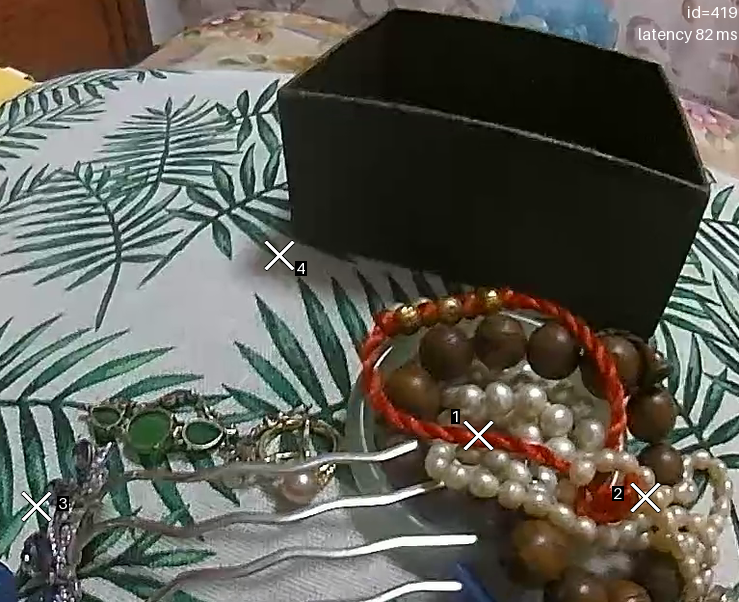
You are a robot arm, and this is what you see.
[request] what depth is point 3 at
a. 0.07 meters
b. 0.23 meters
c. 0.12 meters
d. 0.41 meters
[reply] c
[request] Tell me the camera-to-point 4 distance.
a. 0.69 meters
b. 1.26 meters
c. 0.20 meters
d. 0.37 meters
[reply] c
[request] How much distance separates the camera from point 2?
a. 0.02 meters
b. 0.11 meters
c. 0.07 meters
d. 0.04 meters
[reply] b
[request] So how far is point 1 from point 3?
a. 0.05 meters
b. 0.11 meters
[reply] b
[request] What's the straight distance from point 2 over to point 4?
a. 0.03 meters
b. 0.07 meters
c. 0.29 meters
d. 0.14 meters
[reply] d
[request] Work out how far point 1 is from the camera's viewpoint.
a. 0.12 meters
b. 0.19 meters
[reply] a
